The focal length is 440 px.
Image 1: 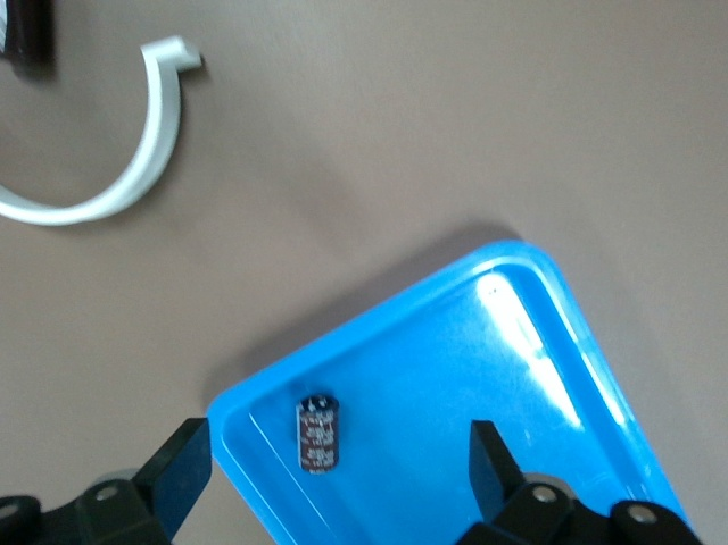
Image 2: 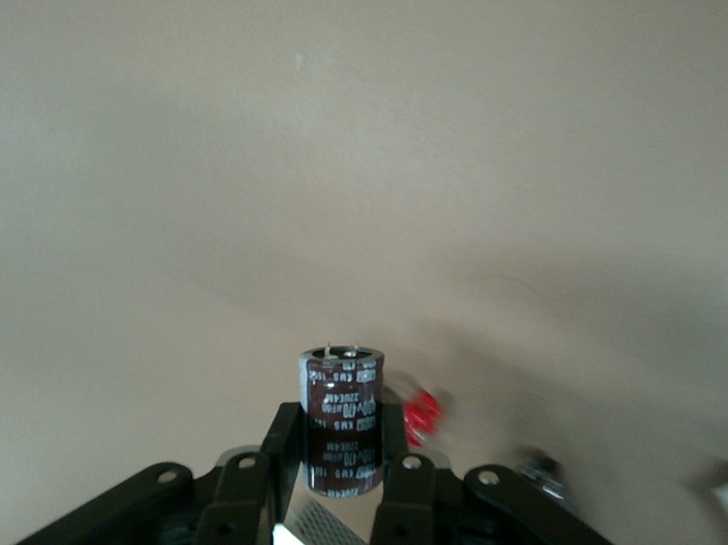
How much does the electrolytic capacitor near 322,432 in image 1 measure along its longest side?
0.052m
